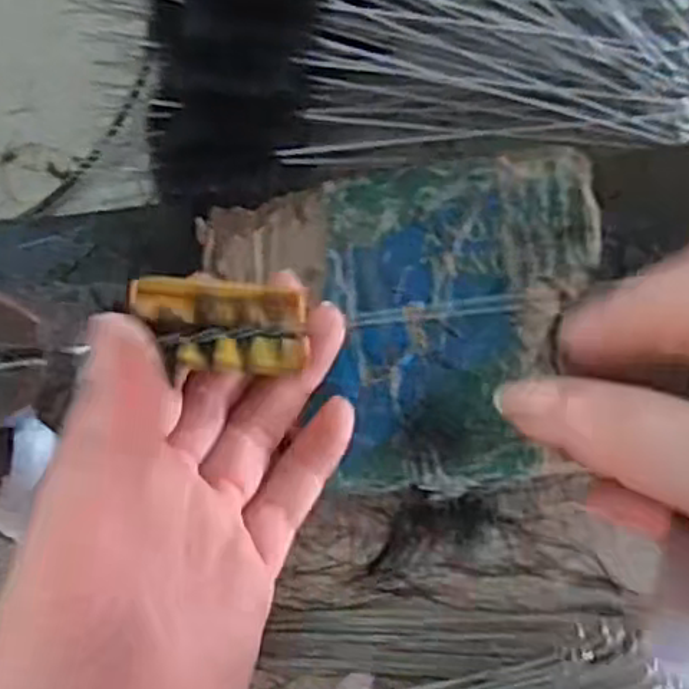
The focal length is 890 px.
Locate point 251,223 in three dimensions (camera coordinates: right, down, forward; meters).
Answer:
(-0.034, -0.041, 0.307)

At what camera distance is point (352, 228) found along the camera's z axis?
308 millimetres

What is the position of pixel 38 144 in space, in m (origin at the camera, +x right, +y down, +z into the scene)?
(-0.124, -0.079, 0.347)

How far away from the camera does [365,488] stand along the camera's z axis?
0.305 m

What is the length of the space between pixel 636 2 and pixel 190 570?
9.68 inches

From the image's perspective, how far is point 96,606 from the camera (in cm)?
17.2

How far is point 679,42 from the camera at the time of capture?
0.341 metres

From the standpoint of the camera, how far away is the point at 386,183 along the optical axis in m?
0.312

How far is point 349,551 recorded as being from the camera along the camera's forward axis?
0.351m

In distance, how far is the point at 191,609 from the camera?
0.220m

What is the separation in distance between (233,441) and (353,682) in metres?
0.139

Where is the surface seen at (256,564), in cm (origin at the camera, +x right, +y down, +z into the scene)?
(-2.6, 6.2, 24.2)

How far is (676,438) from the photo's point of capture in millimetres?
154

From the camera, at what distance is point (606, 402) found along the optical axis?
162 mm
